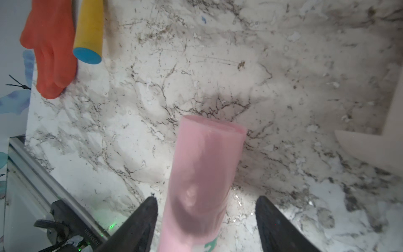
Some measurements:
Is the gripper going to be short of the orange glove at (50, 50) even after moving 0.4 meters in the direction it points? Format: JSON
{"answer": false}

Report the horizontal and vertical correction that brings the gripper in line with the orange glove at (50, 50). Give it in metres. No need to be exact. Format: JSON Positive means right and down.
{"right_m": -0.22, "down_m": -0.09}

